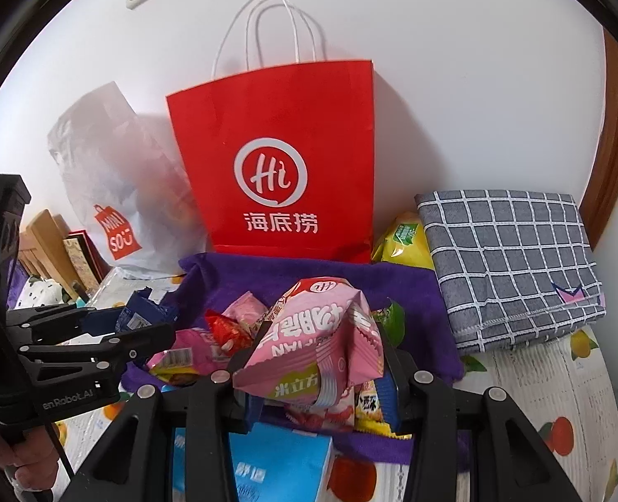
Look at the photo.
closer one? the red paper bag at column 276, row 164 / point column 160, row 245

The red paper bag at column 276, row 164

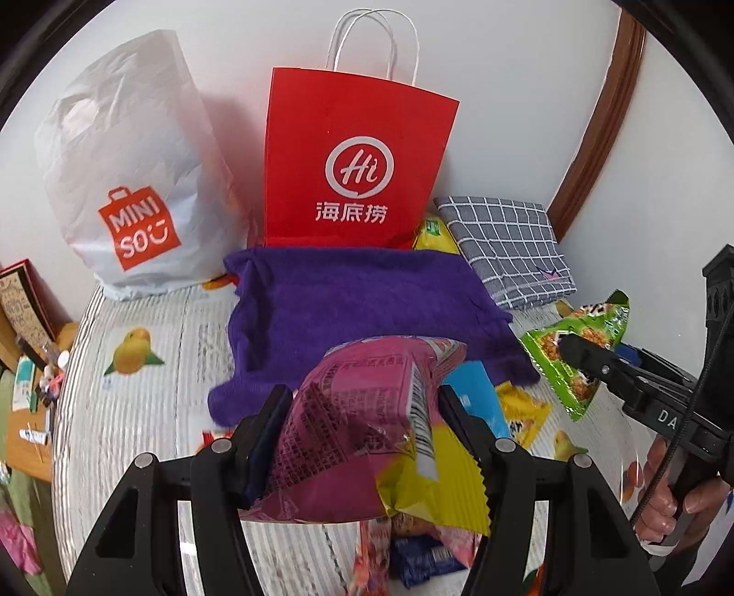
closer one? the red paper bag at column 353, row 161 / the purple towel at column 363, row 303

The red paper bag

